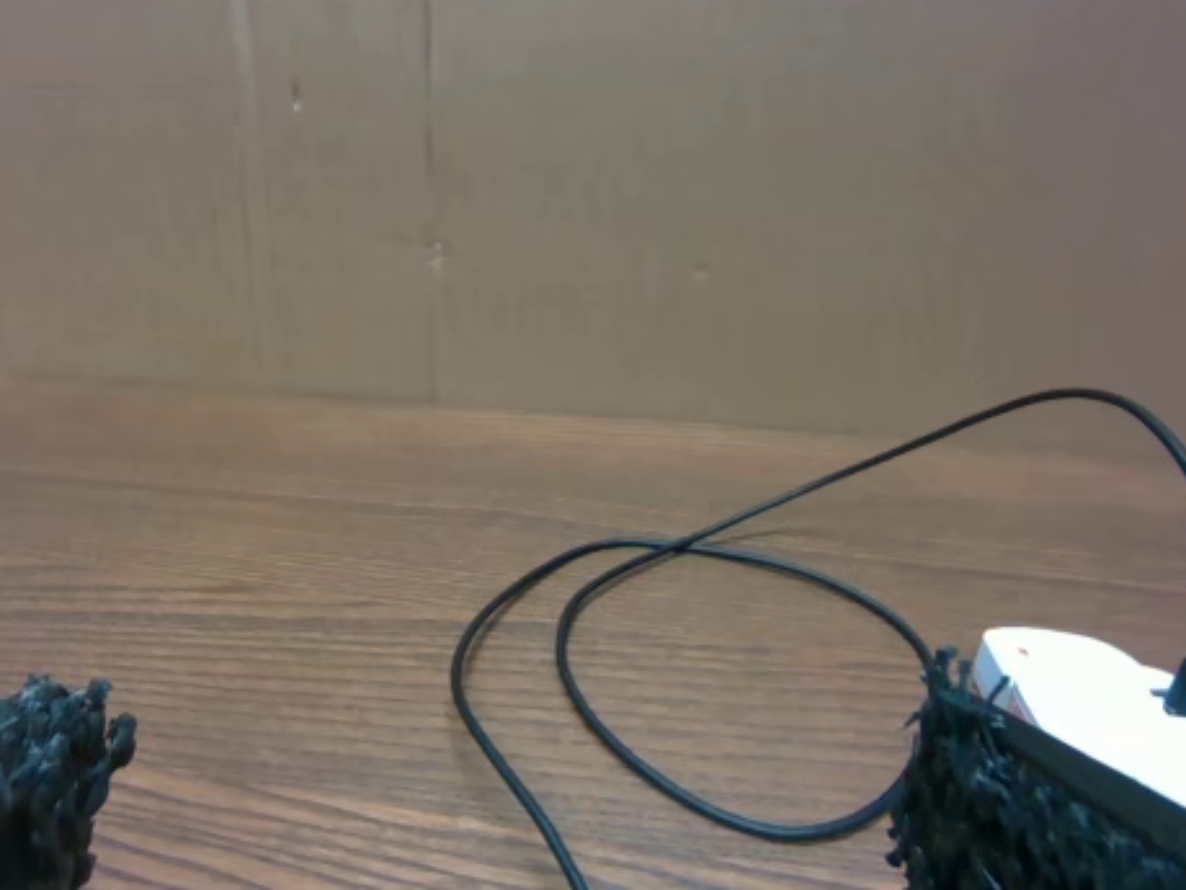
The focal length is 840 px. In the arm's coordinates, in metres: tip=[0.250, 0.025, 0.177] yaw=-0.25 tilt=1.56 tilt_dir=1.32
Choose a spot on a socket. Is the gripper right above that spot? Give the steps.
Socket: pixel (1130, 710)
Going straight down, the gripper lands: below the picture
Error right in the picture ≈ 0.208 m
Error up in the picture ≈ 0.144 m
Picture right, in the arm's axes = (cos(yaw), sin(yaw)) = (cos(-0.25), sin(-0.25)) = (0.969, -0.247)
Picture up, in the arm's axes = (-sin(yaw), cos(yaw)) = (0.247, 0.969)
Move = error right * picture right + error up * picture up = 0.208 * (0.969, -0.247) + 0.144 * (0.247, 0.969) = (0.237, 0.088) m
New position = tip + move = (0.250, 0.025) + (0.237, 0.088) = (0.487, 0.113) m
Length of the move = sqrt(0.237^2 + 0.088^2) = 0.253 m
Lined up (within 0.02 m)? 0.253 >= 0.02, so no
